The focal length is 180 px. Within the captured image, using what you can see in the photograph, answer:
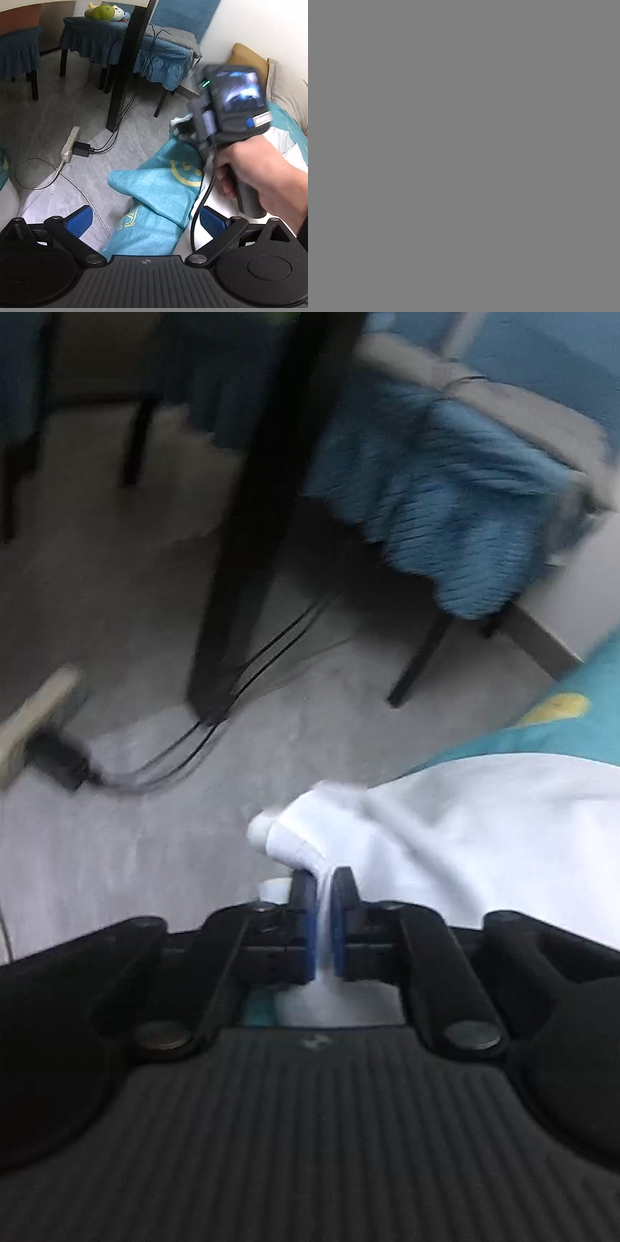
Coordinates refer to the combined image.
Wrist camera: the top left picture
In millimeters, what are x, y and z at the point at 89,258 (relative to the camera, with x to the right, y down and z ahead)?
(-25, 40, 57)

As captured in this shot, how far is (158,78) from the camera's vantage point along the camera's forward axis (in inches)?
32.10

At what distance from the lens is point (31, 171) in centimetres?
55.6

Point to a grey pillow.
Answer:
(299, 100)

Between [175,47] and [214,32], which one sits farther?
[214,32]

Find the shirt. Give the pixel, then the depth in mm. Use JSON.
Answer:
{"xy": [285, 140], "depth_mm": 425}

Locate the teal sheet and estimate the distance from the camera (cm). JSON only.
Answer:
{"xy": [159, 186], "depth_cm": 25.4}

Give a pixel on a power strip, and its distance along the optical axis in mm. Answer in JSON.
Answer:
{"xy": [70, 144], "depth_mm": 636}

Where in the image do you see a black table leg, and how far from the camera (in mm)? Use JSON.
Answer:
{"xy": [124, 61], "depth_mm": 555}

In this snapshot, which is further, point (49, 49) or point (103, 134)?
point (49, 49)

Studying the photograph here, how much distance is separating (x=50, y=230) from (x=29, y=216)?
557 mm

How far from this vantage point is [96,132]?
0.774 metres

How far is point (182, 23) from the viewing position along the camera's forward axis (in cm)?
87.3

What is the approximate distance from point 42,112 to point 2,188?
0.545 m

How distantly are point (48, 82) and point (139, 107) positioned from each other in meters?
0.618

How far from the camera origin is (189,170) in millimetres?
267

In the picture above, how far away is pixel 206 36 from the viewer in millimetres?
916

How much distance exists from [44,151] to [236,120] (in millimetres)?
708

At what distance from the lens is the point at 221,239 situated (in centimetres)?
7.1

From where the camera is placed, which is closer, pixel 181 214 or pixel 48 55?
pixel 181 214

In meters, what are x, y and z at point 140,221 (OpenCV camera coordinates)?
(-0.018, 0.090, 0.223)

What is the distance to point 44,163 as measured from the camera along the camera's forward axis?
1.956 ft
